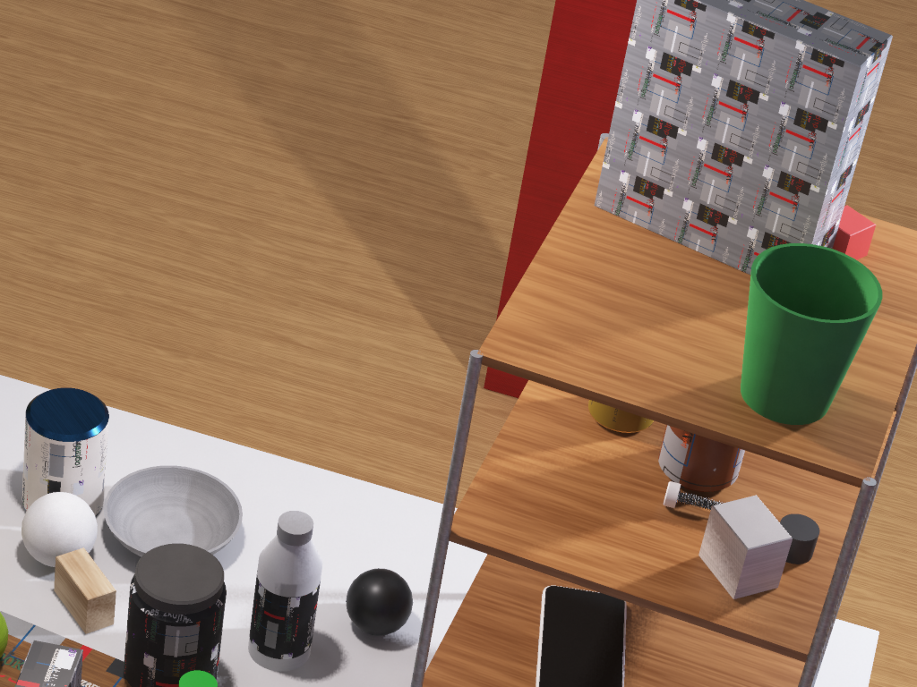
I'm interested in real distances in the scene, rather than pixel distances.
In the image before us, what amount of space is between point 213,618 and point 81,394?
0.958 ft

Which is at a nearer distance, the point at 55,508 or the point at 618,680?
the point at 618,680

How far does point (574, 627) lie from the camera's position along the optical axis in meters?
1.95

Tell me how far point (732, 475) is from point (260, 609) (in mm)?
462

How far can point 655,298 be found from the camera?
176.0cm

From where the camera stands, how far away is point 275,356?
348.7cm

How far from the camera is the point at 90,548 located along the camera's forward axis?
2.17 meters

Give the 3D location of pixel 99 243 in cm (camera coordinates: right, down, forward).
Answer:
(-53.5, -14.9, 364.3)

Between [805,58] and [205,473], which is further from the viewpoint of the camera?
[205,473]

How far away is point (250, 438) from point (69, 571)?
1223mm

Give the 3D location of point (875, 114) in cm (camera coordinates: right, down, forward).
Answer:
(72.8, -40.1, 426.1)

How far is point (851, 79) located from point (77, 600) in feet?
2.77

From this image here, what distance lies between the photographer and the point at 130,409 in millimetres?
3350

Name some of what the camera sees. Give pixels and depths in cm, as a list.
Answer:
- box (740, 123): 174.1 cm
- cup (797, 345): 161.3 cm

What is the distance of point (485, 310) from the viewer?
11.955 feet

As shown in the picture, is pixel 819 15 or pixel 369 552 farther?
pixel 369 552

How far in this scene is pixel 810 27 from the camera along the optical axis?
1.70 metres

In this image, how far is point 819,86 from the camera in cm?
169.2
